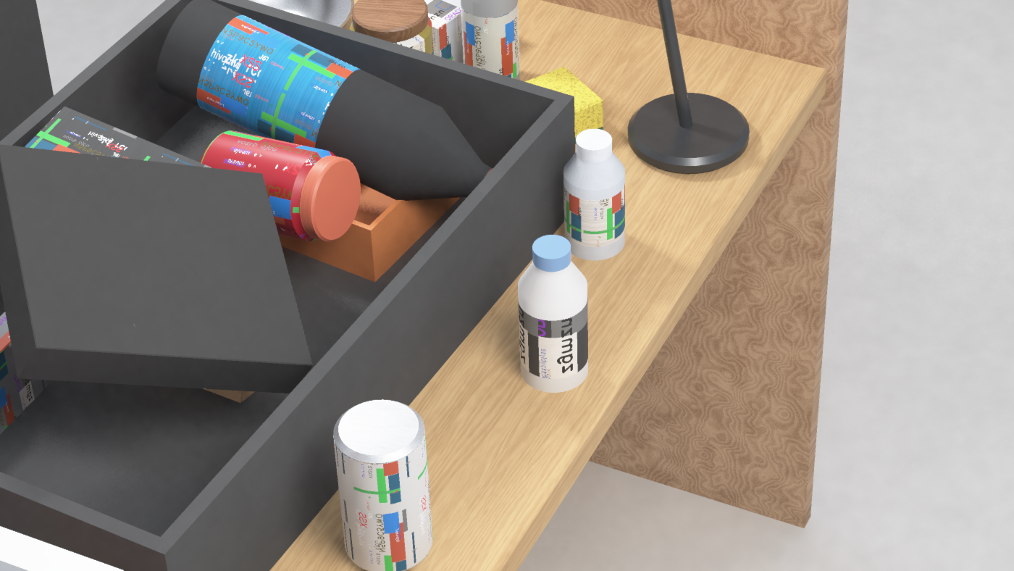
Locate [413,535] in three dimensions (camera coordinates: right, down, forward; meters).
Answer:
(-0.069, 0.183, 1.751)

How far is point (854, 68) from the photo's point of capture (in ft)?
10.88

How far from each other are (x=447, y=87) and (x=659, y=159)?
20.4 cm

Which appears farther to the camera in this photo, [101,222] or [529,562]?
[529,562]

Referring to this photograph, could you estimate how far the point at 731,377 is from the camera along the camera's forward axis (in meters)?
2.55

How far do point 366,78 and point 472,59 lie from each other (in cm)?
21.7

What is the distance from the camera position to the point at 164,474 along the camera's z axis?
1.86m

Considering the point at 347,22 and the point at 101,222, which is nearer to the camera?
the point at 101,222

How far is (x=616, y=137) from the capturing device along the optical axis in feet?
7.15

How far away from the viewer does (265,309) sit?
183.2 cm

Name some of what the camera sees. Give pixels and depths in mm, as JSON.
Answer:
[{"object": "bottle", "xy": [316, 103], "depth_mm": 1999}]

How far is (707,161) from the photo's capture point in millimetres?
2124

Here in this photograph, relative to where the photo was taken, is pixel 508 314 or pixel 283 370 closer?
pixel 283 370

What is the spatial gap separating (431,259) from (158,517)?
289 millimetres

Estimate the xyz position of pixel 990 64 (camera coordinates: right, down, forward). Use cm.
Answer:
(67.1, -30.6, 331.3)

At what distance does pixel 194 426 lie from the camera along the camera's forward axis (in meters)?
1.90

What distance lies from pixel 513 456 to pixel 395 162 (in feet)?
0.93

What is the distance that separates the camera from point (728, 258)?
2452 mm
